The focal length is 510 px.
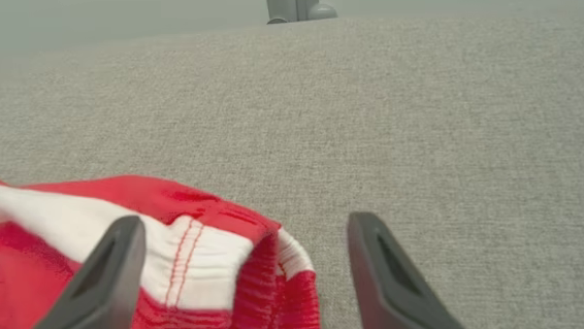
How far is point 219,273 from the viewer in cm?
12.1

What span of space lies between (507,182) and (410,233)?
0.050m

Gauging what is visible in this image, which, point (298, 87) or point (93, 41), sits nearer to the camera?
point (298, 87)

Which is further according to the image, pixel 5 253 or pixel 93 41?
pixel 93 41

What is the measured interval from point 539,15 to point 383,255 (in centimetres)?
30.8

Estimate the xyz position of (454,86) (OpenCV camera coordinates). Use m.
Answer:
(0.085, -0.041, 0.284)

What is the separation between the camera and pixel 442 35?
338 mm

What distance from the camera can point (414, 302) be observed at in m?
0.086

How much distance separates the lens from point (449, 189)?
0.222 m

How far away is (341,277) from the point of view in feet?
0.632

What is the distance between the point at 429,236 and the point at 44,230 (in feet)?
0.462

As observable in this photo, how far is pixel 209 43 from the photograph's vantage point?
0.382m

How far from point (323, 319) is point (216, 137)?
124mm

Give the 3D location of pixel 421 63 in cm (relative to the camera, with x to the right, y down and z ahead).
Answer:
(7.4, -5.8, 30.8)

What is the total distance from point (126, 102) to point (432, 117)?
182mm

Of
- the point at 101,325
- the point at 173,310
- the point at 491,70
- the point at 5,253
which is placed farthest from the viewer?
the point at 491,70

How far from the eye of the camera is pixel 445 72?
296 mm

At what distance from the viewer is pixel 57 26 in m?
0.743

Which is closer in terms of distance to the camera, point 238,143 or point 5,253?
point 5,253

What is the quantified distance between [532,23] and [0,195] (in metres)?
0.318

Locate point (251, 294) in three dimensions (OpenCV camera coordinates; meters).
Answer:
(-0.011, 0.037, 0.141)

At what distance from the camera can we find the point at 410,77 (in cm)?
29.5

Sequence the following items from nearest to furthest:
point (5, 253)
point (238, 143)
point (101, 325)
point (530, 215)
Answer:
point (101, 325)
point (5, 253)
point (530, 215)
point (238, 143)
